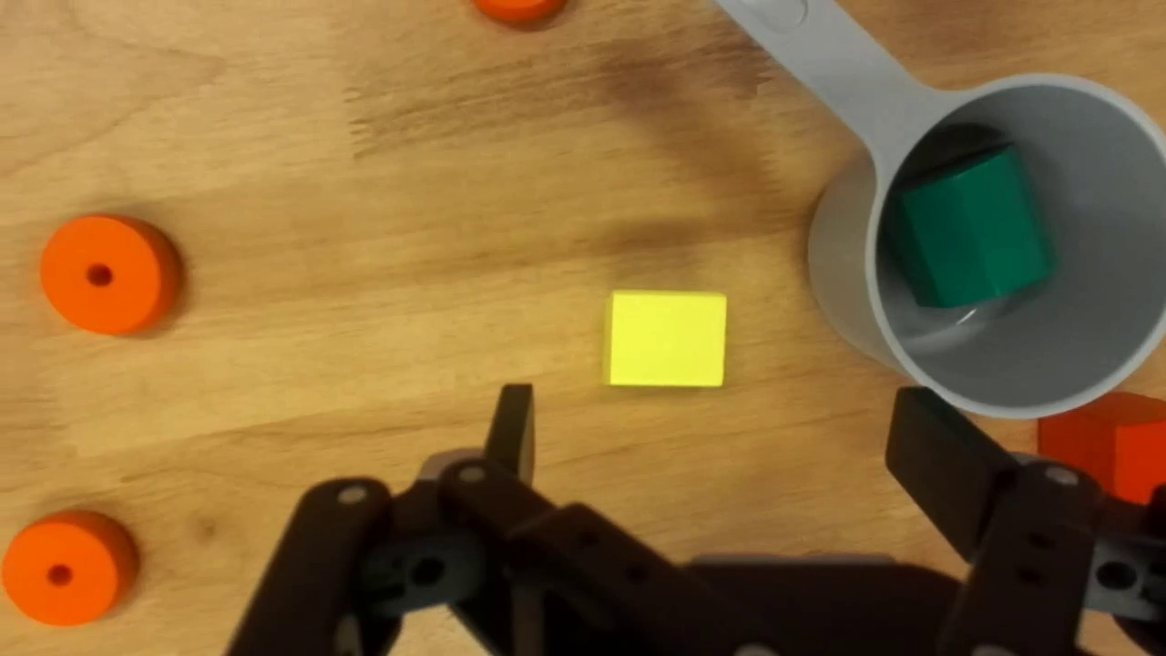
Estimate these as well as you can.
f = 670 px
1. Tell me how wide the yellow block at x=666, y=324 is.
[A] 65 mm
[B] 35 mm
B
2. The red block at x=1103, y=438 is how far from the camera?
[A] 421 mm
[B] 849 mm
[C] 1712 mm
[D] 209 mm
D
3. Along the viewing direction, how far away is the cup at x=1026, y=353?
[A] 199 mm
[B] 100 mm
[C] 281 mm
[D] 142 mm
A
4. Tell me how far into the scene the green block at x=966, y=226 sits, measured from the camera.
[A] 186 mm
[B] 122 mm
A
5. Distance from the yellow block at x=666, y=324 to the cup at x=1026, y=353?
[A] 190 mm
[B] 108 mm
B
